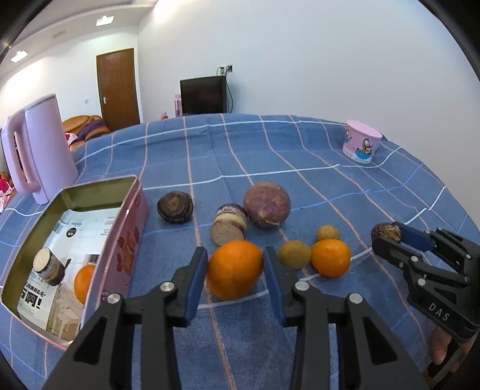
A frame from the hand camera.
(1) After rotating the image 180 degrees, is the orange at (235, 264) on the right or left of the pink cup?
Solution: Right
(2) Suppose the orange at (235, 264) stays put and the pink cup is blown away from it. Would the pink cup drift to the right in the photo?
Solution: Yes
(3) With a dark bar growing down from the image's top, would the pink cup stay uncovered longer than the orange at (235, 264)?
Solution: No
